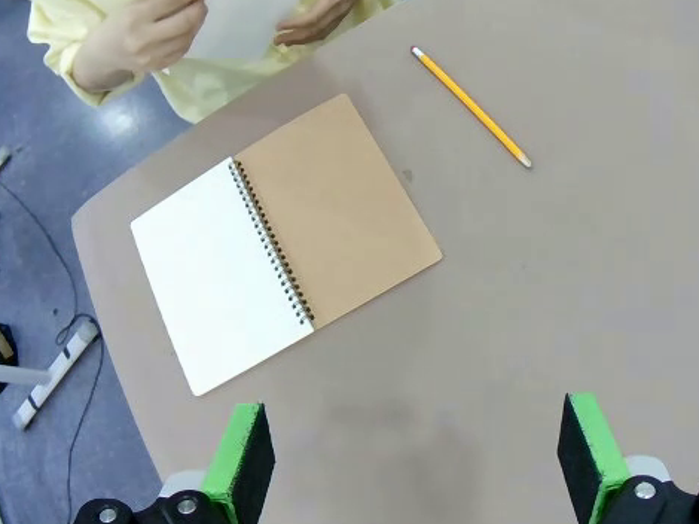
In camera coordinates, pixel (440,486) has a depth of 0.45 metres.
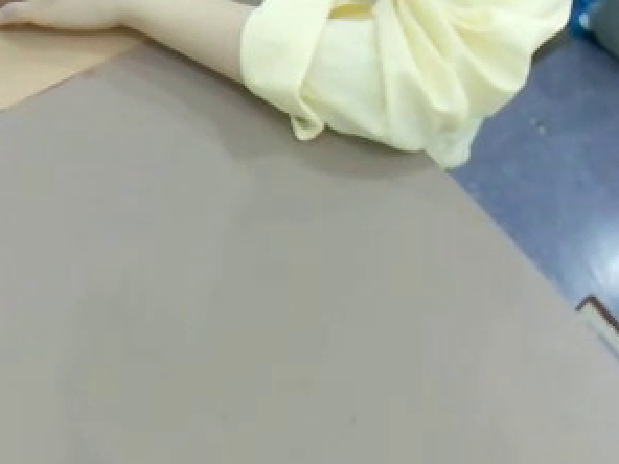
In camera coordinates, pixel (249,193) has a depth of 0.58 metres.
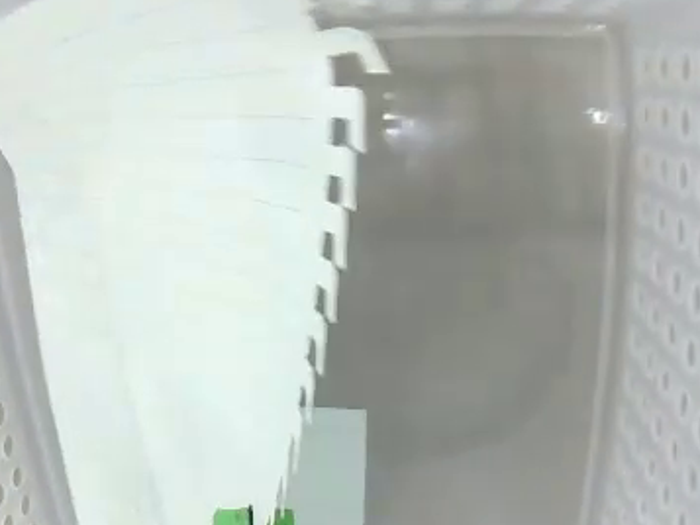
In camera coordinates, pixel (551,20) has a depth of 0.17 metres.
